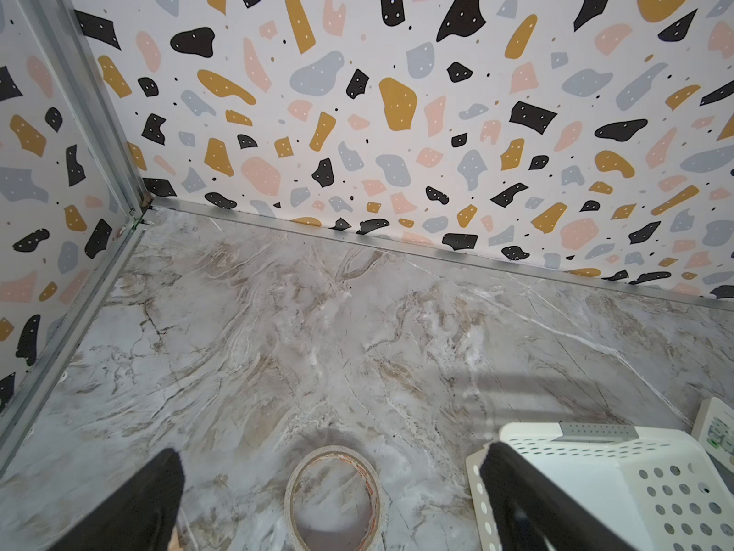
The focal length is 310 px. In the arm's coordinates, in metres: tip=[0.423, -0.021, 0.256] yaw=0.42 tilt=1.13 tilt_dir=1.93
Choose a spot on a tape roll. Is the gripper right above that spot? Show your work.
Tape roll: pixel (333, 452)
Going straight down, the gripper lands at: (295, 517)
Error right in the picture: about 0.035 m
Error up in the picture: about 0.049 m
Picture right, in the arm's axes = (cos(yaw), sin(yaw)) = (cos(0.42), sin(0.42)) = (0.913, 0.408)
Picture up, in the arm's axes = (-sin(yaw), cos(yaw)) = (-0.408, 0.913)
Move = error right * picture right + error up * picture up = 0.035 * (0.913, 0.408) + 0.049 * (-0.408, 0.913) = (0.012, 0.059) m
New position = tip + move = (0.423, -0.021) + (0.012, 0.059) = (0.435, 0.038) m
Distance to move = sqrt(0.012^2 + 0.059^2) = 0.060 m
Lined up (within 0.02 m)? 0.060 >= 0.02, so no
